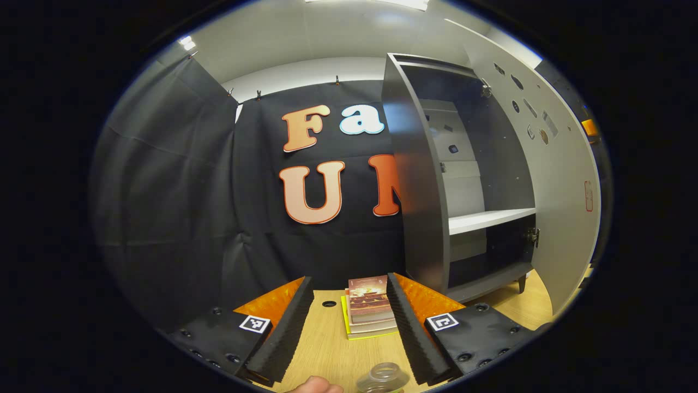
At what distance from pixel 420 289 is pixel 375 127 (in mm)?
850

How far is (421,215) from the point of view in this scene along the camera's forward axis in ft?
1.40

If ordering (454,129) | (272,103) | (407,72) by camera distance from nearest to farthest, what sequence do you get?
(407,72), (454,129), (272,103)

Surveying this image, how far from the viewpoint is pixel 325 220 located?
0.78m

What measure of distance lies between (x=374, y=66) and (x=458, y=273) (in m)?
1.80

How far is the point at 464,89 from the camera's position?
1.614ft

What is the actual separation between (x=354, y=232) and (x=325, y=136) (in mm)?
548

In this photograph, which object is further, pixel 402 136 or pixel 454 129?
pixel 454 129

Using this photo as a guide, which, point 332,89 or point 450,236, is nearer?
point 450,236

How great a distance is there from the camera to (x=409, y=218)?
1.779 ft

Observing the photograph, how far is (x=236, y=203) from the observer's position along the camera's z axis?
0.74m

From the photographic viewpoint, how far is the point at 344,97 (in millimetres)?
869

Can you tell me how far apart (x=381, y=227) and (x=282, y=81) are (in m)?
1.33

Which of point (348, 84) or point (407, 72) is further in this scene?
point (348, 84)

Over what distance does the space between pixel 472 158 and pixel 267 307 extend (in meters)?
0.82

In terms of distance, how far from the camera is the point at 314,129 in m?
0.83

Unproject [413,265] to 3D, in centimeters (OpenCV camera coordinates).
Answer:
(21.6, 25.5, 50.9)

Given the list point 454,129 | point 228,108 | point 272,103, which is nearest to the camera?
point 454,129

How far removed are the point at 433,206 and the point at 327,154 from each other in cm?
59.9

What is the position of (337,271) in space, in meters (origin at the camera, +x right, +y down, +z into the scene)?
(-0.049, 0.397, 0.764)

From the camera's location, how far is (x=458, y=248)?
53.7cm

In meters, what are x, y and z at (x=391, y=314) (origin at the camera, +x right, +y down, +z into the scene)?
(0.112, 0.337, 0.341)

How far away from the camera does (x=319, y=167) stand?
2.610 feet
